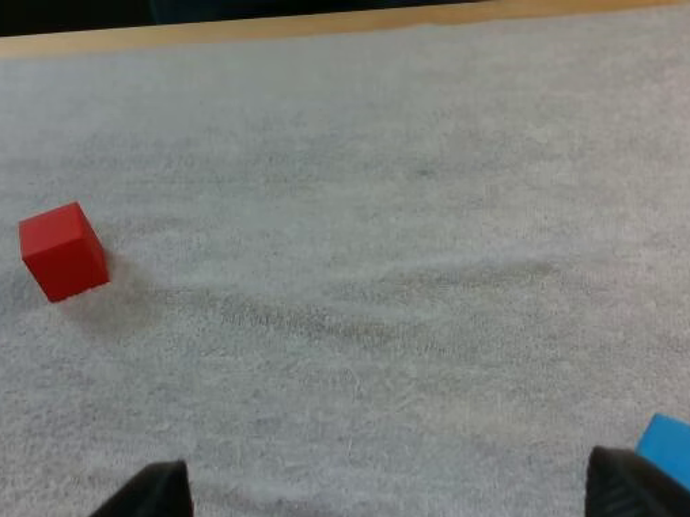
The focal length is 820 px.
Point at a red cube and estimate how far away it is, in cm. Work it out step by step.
Pixel: (63, 251)
Endpoints: (46, 211), (77, 292)
Span in pixels = √((77 - 46)² + (292 - 211)²) = 87 px
Actual span ≈ 5.5 cm
Depth = focal length × actual span / span in pixels = 820 × 5.5 / 87 = 51.8 cm
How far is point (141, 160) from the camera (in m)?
0.621
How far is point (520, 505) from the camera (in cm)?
36.2
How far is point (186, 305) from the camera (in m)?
0.496
